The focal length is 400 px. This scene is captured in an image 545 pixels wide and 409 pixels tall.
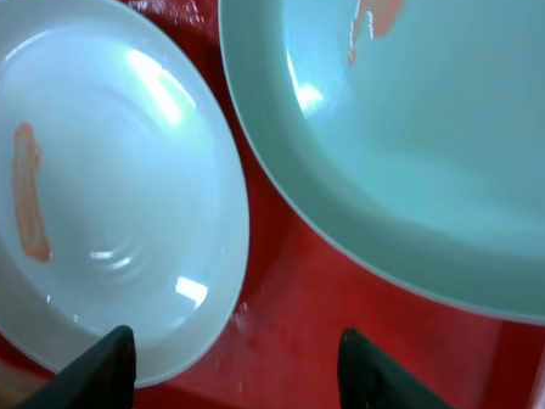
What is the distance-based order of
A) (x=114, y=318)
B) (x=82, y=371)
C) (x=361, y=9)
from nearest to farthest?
(x=82, y=371) < (x=361, y=9) < (x=114, y=318)

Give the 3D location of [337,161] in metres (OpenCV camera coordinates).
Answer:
(0.024, -0.016, 0.151)

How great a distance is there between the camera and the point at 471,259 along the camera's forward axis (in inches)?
5.59

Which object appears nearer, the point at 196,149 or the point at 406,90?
the point at 406,90

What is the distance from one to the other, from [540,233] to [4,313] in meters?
0.248

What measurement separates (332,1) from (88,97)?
0.115 metres

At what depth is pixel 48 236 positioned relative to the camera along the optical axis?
202 mm

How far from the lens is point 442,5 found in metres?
0.130

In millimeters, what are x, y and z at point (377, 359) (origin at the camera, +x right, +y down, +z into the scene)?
(20, 29, 76)

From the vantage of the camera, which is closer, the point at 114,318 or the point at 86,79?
the point at 86,79

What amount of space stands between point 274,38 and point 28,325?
0.637 feet

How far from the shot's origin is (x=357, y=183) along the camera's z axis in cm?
15.1

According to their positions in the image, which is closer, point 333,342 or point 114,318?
point 333,342

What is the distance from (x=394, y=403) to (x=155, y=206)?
0.462 feet

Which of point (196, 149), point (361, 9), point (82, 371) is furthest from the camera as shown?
point (196, 149)

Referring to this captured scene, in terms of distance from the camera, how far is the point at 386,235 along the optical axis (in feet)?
0.480

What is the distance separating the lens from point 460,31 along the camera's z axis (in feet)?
0.429

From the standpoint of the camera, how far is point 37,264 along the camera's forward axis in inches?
8.22

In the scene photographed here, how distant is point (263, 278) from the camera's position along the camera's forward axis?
0.178 metres

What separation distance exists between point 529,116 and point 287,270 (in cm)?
10.3

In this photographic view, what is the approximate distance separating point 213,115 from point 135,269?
0.300 ft

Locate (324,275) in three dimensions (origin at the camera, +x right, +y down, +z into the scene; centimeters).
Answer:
(2.1, 3.0, 17.0)

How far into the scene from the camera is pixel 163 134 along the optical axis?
0.169m
